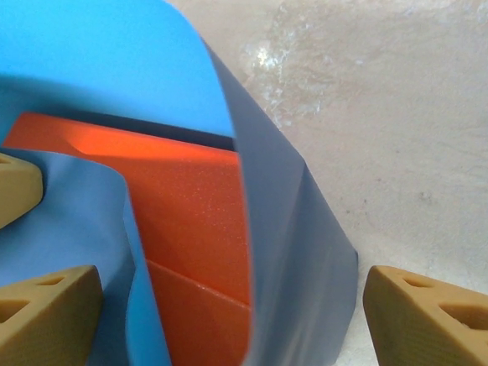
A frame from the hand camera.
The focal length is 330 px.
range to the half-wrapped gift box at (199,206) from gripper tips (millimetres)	24
